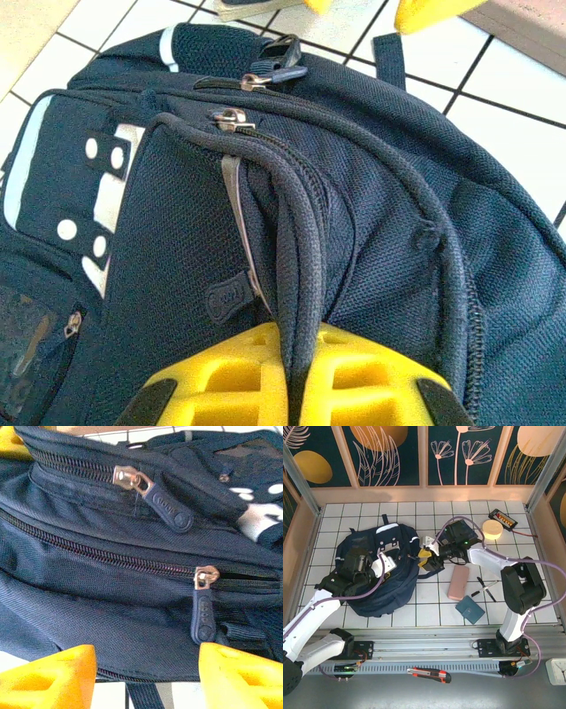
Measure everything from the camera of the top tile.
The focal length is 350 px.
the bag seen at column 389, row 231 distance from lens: 106 mm
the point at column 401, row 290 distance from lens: 99 mm
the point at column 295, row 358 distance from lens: 72 mm
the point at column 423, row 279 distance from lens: 99 mm
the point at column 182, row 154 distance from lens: 135 mm
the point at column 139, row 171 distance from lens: 155 mm
